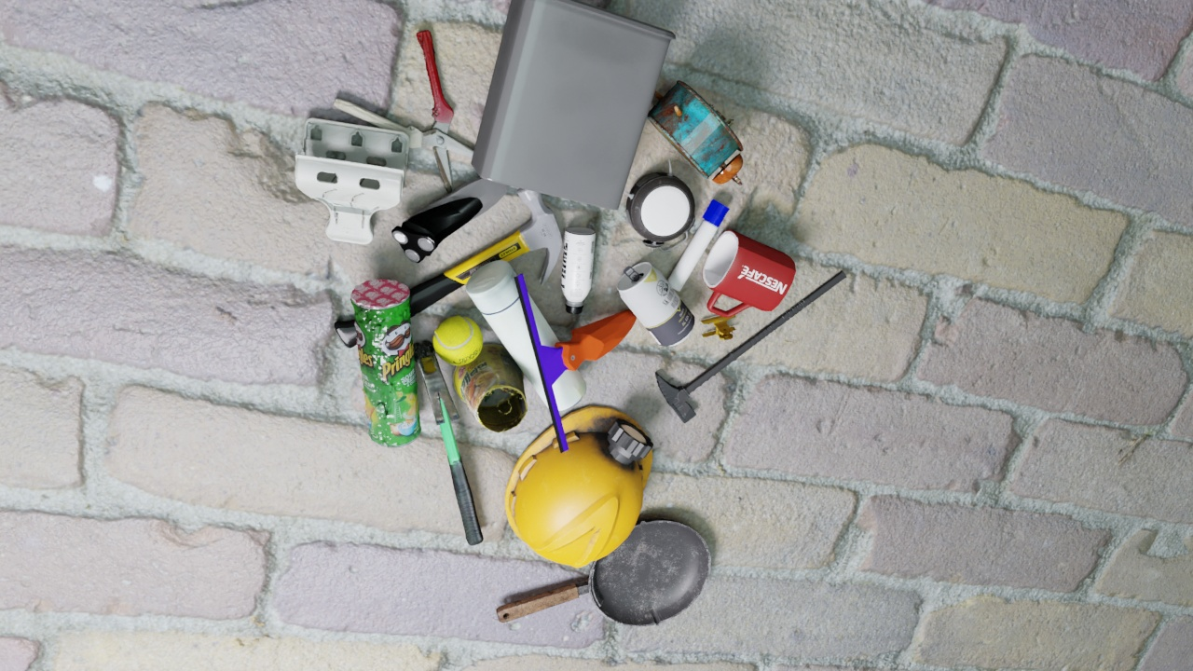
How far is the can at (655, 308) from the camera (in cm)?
118.4
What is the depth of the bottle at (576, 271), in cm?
115.4
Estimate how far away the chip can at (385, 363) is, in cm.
110.9
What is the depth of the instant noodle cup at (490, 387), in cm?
115.5
